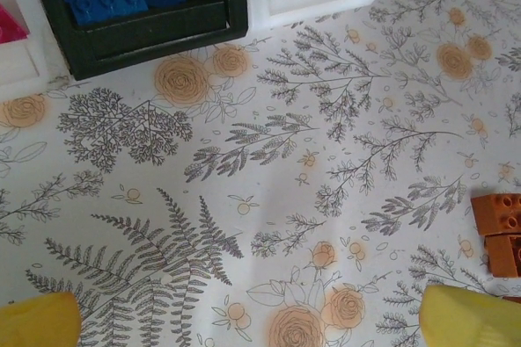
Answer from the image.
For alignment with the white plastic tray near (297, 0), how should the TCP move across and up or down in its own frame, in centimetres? right: 3.7; up: 8.2
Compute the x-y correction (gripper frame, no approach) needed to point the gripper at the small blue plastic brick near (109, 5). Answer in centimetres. left: 8.9; up: 7.8
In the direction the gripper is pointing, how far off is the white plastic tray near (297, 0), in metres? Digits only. 0.209
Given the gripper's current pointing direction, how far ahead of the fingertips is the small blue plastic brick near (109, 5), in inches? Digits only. 7.1
